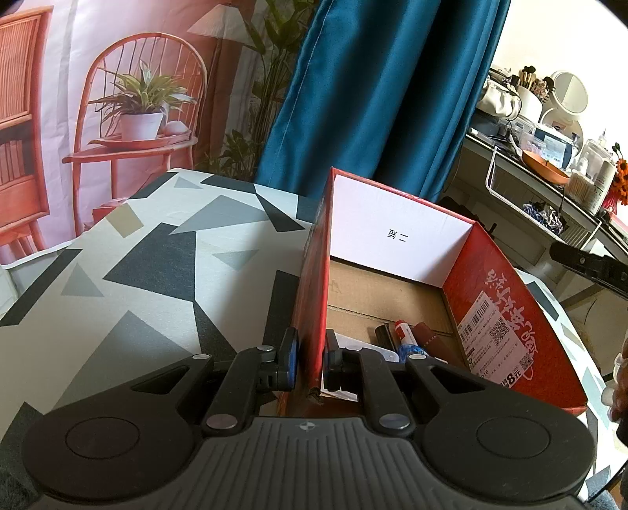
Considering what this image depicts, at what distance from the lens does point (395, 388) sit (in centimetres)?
7.2

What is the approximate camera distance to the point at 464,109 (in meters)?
0.584

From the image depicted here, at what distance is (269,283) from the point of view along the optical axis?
13.70 inches

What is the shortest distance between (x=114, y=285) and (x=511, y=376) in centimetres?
43.2

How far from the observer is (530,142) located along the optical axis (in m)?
0.667

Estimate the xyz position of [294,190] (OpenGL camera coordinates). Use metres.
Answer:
(-0.035, 0.164, -0.624)

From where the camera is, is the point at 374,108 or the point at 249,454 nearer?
the point at 249,454

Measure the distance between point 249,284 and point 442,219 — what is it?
0.899 feet

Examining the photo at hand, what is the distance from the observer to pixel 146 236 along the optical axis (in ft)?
1.152

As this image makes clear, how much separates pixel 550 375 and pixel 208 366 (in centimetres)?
27.6

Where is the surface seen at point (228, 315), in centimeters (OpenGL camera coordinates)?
(-8.4, -5.1, -29.0)

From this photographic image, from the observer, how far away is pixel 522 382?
0.214m

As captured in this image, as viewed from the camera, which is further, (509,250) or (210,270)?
(509,250)

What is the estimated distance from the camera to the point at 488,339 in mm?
287

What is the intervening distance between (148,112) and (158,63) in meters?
0.158

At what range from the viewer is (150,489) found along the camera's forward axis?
3.5 centimetres

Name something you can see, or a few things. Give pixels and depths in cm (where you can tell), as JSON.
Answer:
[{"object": "red cardboard box", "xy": [506, 310], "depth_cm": 27.2}, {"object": "dark marker", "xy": [383, 334], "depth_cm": 32.5}, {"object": "blue curtain", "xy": [377, 98], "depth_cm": 45.8}, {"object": "red cap", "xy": [404, 334], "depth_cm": 31.8}, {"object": "cluttered shelf", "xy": [550, 165]}, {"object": "table", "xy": [130, 283], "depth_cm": 28.1}]

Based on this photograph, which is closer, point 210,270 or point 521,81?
point 210,270
